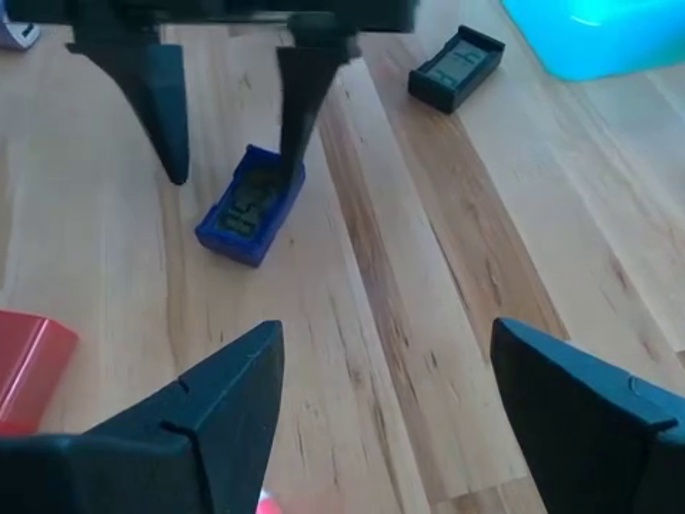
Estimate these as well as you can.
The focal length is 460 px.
Which one is more distant from the lens: point (662, 39) or point (116, 43)?
=> point (662, 39)
distance from camera to the clock at (251, 209) (mm)? Digits only.
=> 246
What is the depth value of point (581, 409) (mm)? Digits only.
=> 71
How far does point (89, 320) lie from the point of view of this shot (mm)? Digits only.
=> 232
Tell me the distance from the viewpoint to point (86, 27). (in mm) Digits only.
=> 207
How far does the camera sit from point (161, 67) (mm)? Digits only.
=> 234
Point (478, 380) is how far from the camera (mm)? Digits only.
=> 210
Can you measure the clock at (251, 209) to point (89, 320) (mm)? Digits only.
=> 98
